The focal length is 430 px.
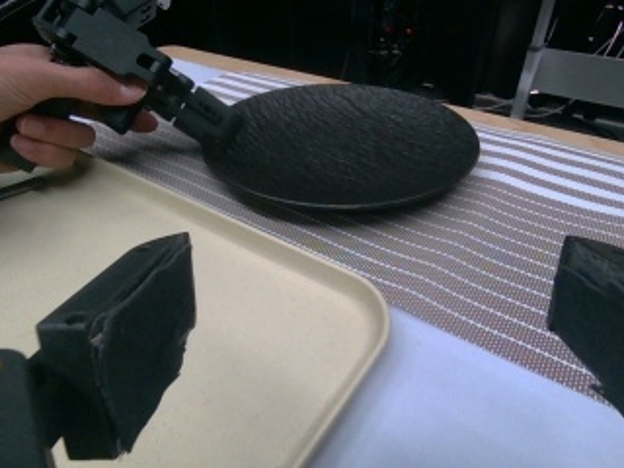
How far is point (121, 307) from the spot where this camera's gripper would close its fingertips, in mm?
63

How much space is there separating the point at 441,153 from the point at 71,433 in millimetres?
294

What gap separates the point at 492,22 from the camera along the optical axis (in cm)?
151.3

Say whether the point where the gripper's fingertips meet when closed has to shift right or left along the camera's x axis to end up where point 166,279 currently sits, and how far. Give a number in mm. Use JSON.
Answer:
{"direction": "left", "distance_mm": 40}

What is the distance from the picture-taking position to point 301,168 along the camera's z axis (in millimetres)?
310

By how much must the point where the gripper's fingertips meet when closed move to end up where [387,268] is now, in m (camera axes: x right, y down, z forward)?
(0.029, 0.013, 0.124)

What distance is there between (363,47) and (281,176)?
146.4cm

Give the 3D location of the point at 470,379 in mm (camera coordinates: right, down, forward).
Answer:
(69, 63, 180)

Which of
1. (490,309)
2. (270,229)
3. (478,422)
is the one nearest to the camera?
(478,422)

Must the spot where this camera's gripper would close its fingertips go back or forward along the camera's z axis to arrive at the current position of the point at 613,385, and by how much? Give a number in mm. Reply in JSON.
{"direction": "back", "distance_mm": 38}

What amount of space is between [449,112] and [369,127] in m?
0.068

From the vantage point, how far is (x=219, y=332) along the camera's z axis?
202 millimetres

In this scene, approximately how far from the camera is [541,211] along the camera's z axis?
0.274 meters

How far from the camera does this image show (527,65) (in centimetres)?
145.9

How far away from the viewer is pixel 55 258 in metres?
0.247

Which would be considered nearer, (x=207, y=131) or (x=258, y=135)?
(x=207, y=131)

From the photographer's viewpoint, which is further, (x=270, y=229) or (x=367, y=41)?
(x=367, y=41)

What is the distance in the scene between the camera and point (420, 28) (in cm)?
187.2

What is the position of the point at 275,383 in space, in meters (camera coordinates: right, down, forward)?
(-0.015, 0.063, 0.180)

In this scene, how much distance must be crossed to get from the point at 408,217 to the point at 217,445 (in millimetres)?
174

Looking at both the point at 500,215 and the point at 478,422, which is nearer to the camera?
the point at 478,422

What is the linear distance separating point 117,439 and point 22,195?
29.4 cm

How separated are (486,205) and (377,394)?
0.163 m

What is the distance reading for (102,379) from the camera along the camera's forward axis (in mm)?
62

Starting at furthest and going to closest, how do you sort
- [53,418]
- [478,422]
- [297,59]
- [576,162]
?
[297,59]
[576,162]
[478,422]
[53,418]

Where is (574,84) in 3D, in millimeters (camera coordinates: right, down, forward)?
(922, -524, 1441)

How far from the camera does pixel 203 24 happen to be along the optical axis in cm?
140.6
